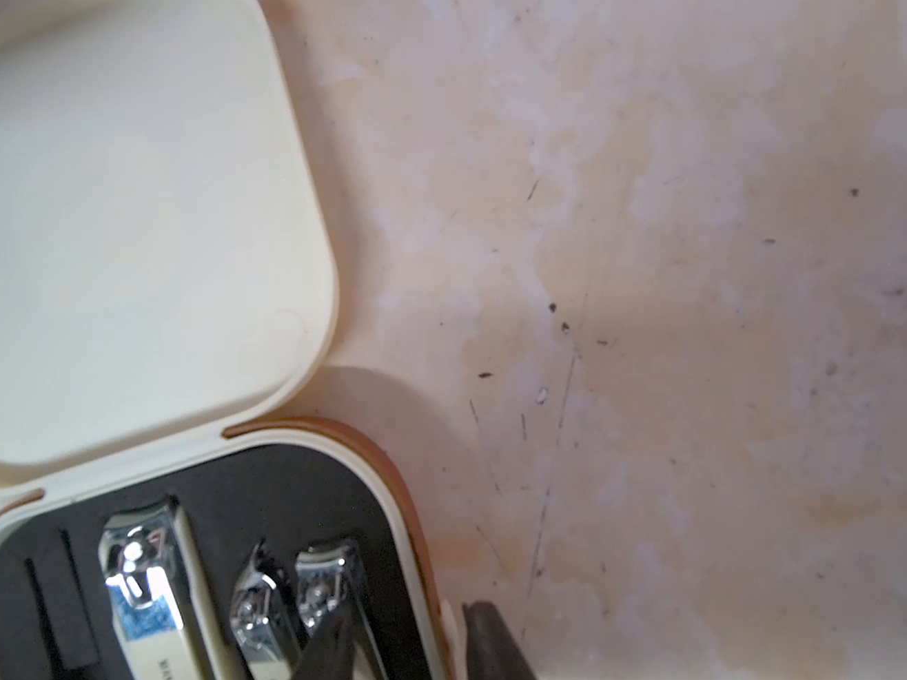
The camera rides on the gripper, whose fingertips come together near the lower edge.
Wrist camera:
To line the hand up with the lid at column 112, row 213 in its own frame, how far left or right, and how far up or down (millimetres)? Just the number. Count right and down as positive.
-73, -72
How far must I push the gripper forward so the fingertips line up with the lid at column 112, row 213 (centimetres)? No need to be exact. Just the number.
6
